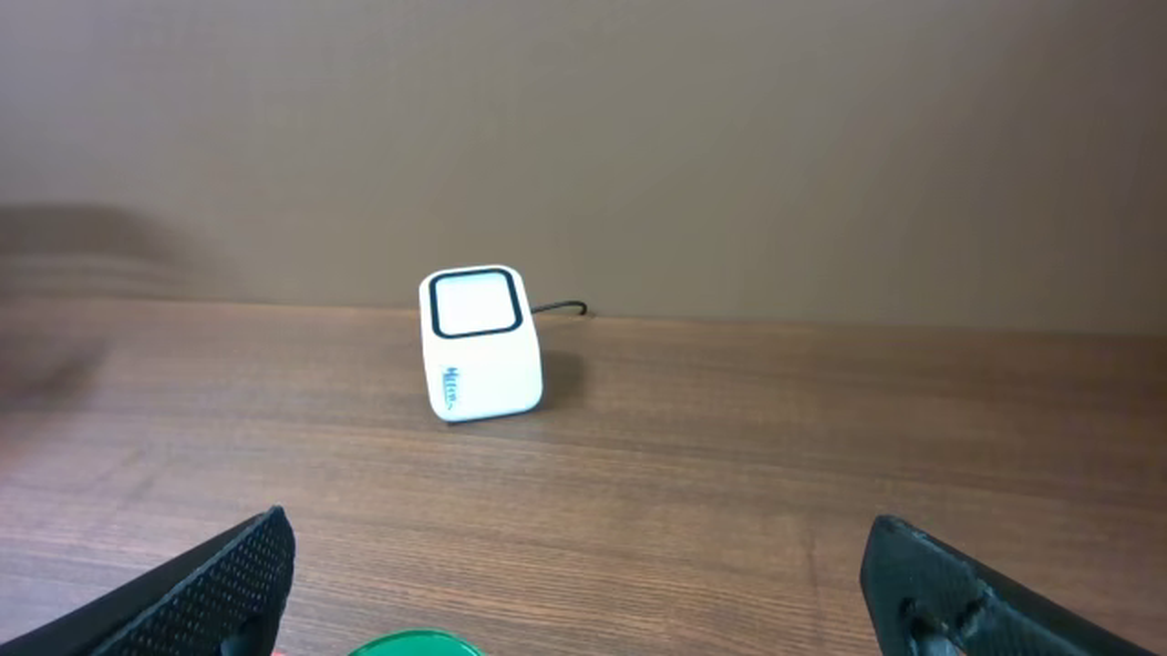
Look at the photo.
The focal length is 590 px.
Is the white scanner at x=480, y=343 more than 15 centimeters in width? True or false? False
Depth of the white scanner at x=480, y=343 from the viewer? 0.467 meters
